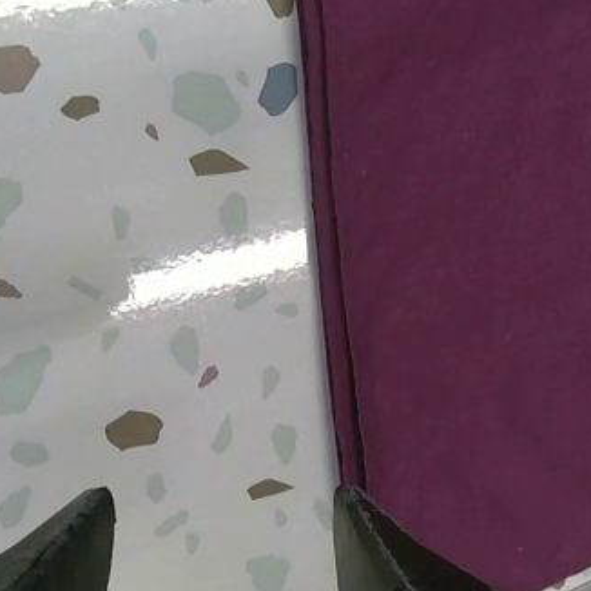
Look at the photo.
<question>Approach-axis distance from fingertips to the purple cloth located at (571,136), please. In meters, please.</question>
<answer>0.158 meters</answer>
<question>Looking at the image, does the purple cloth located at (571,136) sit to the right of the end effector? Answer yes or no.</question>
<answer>yes</answer>
